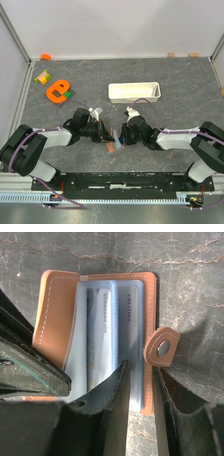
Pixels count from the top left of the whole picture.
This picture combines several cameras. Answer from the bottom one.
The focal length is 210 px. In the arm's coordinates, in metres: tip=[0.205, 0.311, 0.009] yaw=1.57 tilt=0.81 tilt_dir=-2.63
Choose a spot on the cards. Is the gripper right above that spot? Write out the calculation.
Cards: at (103, 329)
Where the gripper would land: (141, 363)
Offset right in the image ≈ -0.022 m
Offset up in the image ≈ 0.024 m
Image right, in the arm's axes = (cos(yaw), sin(yaw)) = (cos(1.57), sin(1.57)) = (0.001, 1.000)
Image up, in the arm's axes = (-sin(yaw), cos(yaw)) = (-1.000, 0.001)
Move = offset right × image right + offset up × image up = -0.022 × (0.001, 1.000) + 0.024 × (-1.000, 0.001) = (-0.024, -0.022) m
New position = tip + move = (0.205, 0.311) + (-0.024, -0.022) = (0.181, 0.289) m
Length of the move = √((-0.024)² + (-0.022)²) = 0.033 m
Lined up (within 0.02 m)? 0.033 ≥ 0.02, so no
